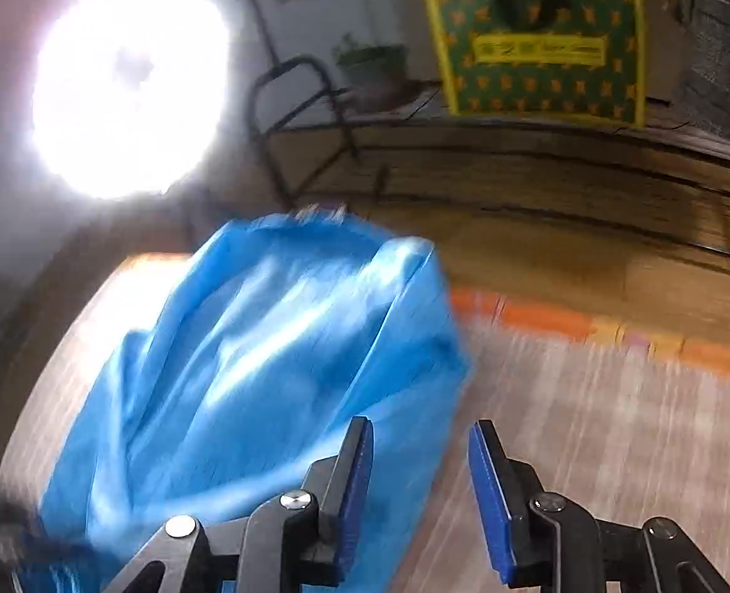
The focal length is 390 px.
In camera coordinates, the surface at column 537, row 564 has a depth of 5.6 centimeters.
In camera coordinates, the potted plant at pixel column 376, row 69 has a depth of 71.0 centimeters.
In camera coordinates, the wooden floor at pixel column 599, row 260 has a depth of 61.4 centimeters.
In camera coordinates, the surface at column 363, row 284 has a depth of 23.5 centimeters.
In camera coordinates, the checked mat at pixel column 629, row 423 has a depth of 15.1 centimeters.
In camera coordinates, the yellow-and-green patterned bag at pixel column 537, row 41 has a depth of 45.0 centimeters.
